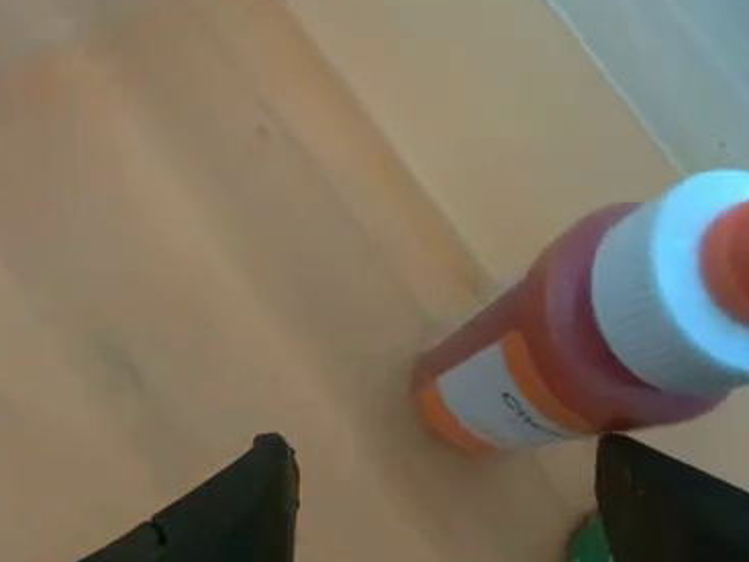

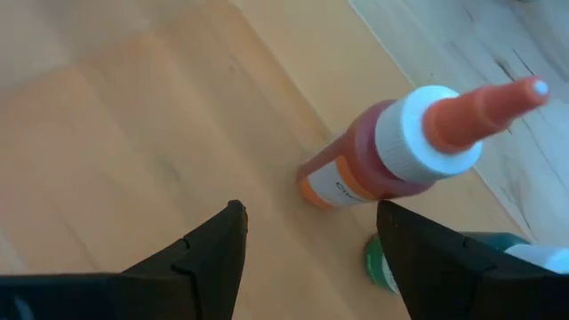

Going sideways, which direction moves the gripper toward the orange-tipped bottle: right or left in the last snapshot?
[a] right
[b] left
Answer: [a]
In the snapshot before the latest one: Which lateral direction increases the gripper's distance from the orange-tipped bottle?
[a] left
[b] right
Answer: [a]
